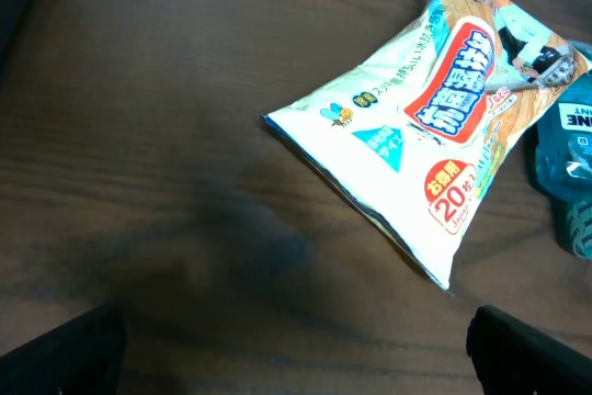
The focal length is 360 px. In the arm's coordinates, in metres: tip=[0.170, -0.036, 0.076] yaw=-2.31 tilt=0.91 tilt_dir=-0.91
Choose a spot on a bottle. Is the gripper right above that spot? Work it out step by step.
Bottle: at (588, 158)
Where the gripper would land: (251, 340)
Gap right in the image: about 0.203 m
Gap up in the image: about 0.110 m
Image right, in the arm's axes = (cos(yaw), sin(yaw)) = (cos(-2.31), sin(-2.31)) = (-0.674, -0.739)
Image up, in the arm's axes = (-sin(yaw), cos(yaw)) = (0.739, -0.674)
Move = gap right * image right + gap up * image up = 0.203 * (-0.674, -0.739) + 0.110 * (0.739, -0.674) = (-0.056, -0.224) m
Goal = tip + move = (0.170, -0.036) + (-0.056, -0.224) = (0.114, -0.260) m
Length of the move = sqrt((-0.056)^2 + (-0.224)^2) = 0.231 m
Lined up (within 0.02 m)? 0.231 >= 0.02, so no
